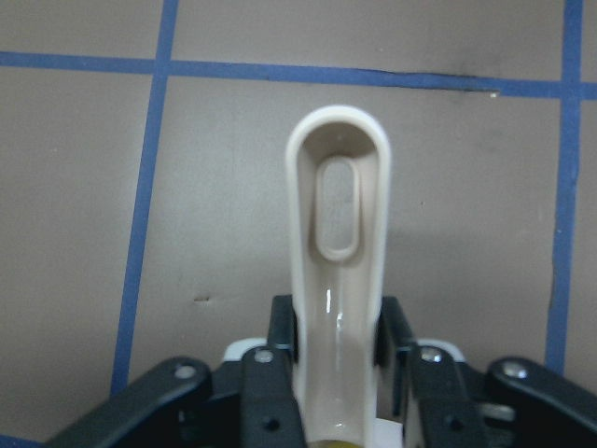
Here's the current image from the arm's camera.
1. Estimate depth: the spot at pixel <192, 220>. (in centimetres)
~26.6 centimetres
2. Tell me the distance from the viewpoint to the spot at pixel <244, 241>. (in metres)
~0.259 metres
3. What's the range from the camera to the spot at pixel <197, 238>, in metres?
~0.264 metres
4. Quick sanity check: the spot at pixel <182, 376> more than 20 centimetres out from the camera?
nope
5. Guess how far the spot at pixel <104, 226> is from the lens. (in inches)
~10.8 inches
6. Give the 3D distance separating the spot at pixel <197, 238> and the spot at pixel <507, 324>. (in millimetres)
~183 millimetres
